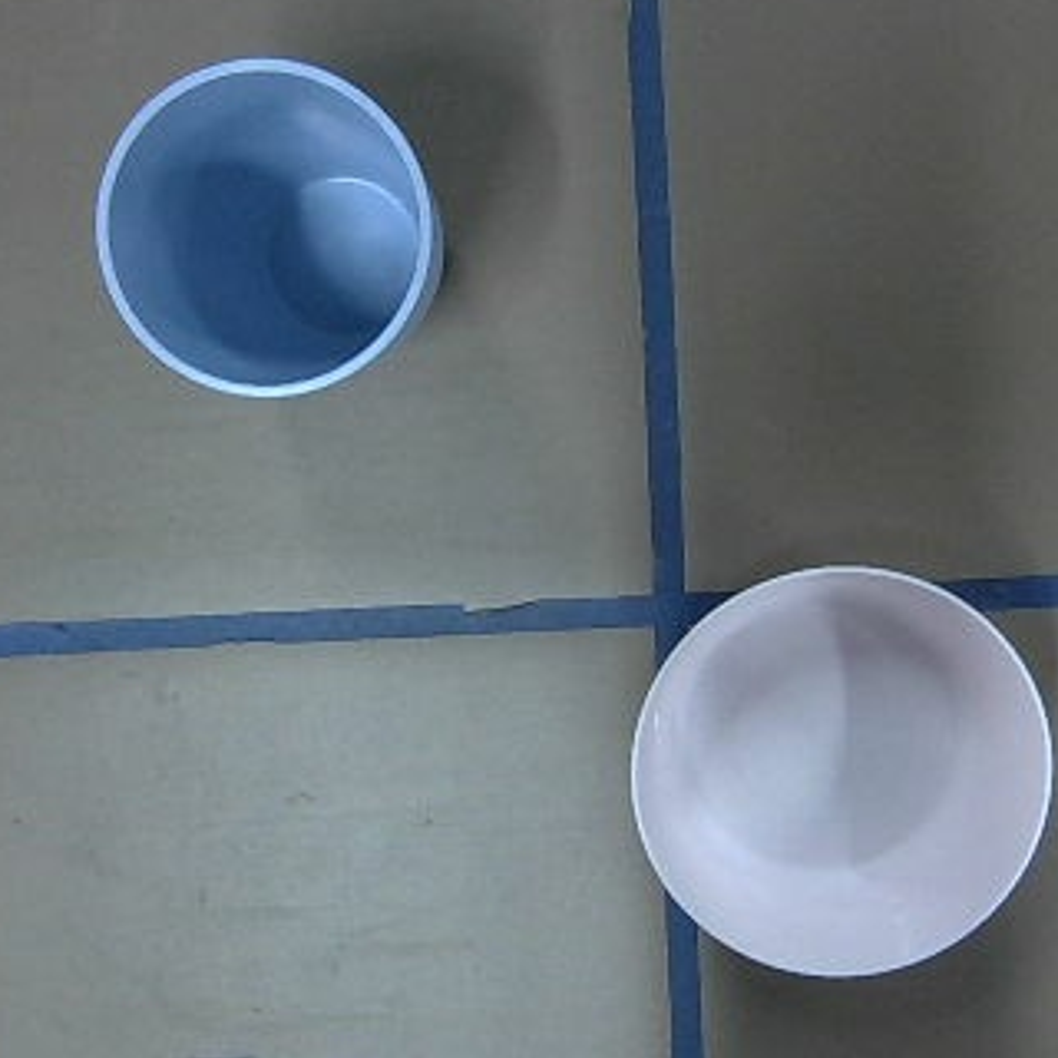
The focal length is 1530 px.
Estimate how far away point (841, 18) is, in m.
0.455
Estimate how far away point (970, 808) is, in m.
0.463
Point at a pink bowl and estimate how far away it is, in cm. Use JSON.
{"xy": [844, 772], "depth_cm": 47.9}
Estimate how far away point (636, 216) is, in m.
0.462
